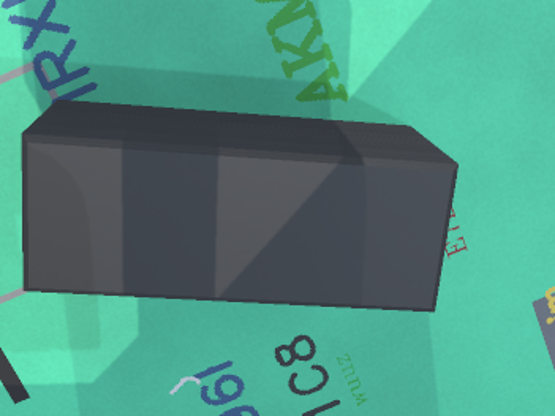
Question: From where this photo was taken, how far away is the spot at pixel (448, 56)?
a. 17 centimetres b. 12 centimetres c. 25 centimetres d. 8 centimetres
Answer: a

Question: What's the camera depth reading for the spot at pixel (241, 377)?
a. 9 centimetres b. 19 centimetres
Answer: b

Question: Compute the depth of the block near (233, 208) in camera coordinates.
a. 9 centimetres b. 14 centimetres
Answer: b

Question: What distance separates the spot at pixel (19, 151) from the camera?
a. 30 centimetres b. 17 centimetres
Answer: b

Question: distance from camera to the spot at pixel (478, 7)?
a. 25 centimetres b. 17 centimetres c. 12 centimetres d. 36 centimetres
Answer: b

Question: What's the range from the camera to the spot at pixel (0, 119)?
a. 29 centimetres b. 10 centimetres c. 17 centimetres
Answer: c

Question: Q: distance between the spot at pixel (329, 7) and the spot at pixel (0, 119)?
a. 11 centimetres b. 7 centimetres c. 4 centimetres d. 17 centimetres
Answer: b

